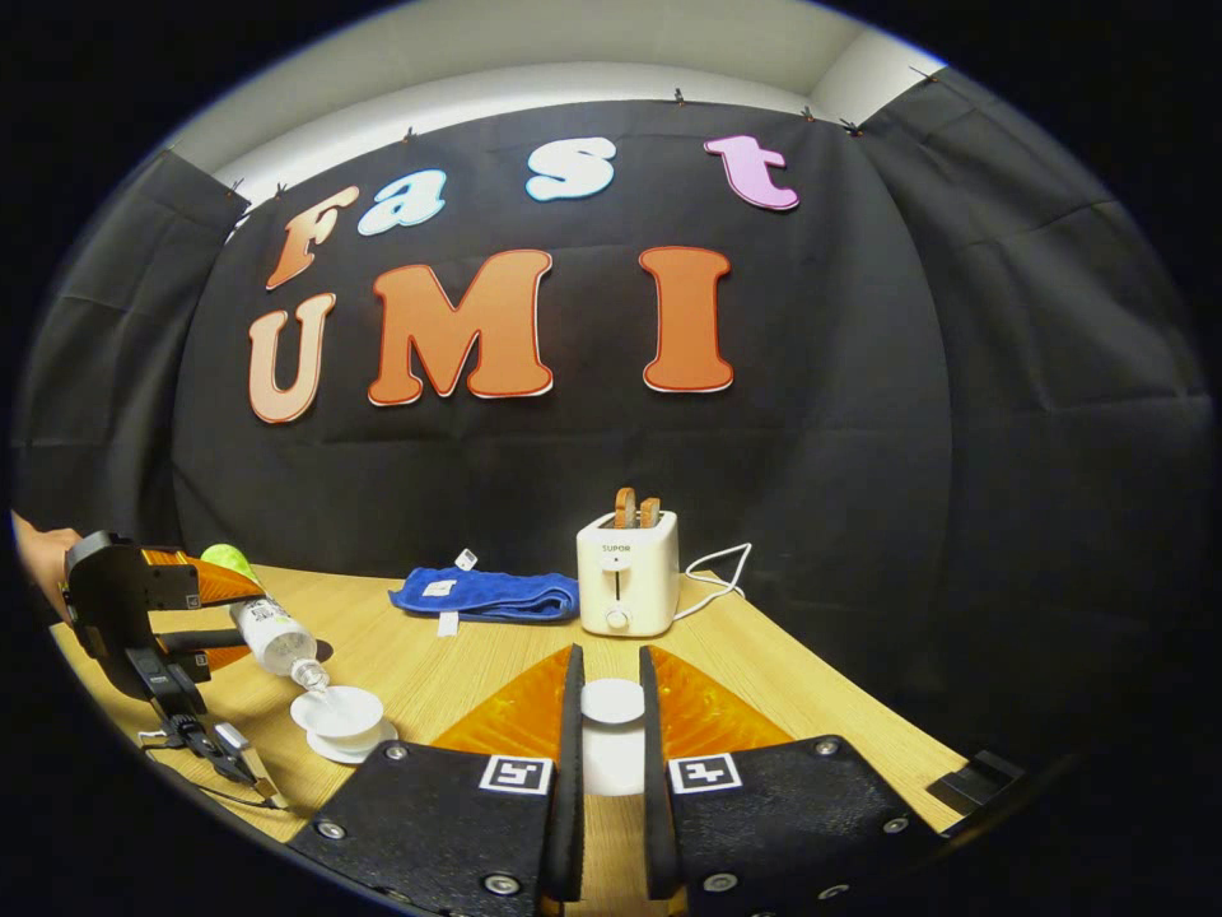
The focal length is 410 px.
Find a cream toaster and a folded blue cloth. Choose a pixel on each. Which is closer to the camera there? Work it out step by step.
Cream toaster: pixel (626, 573), depth: about 47.8 cm
Folded blue cloth: pixel (486, 592), depth: about 60.4 cm
Compare the depths: 47.8 < 60.4
Closer to the camera: cream toaster
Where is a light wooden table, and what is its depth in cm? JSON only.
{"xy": [449, 662], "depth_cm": 41.9}
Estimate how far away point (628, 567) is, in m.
0.476
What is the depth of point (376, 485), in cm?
71.2
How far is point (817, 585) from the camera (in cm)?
62.7
